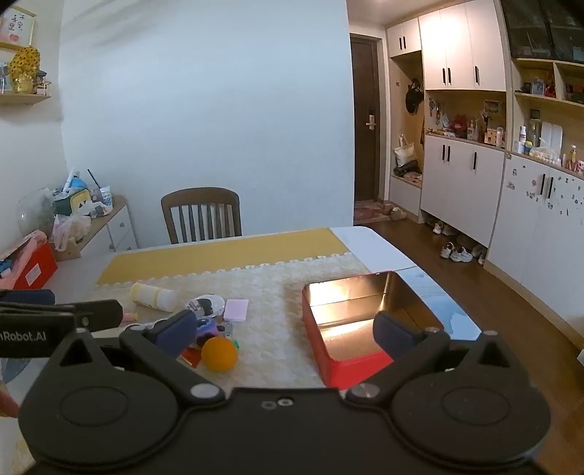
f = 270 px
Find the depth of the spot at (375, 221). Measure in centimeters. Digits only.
279.1
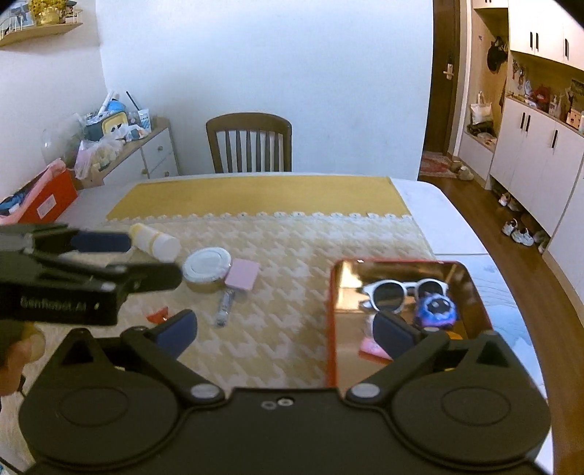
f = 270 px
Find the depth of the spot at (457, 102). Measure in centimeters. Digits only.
218.0
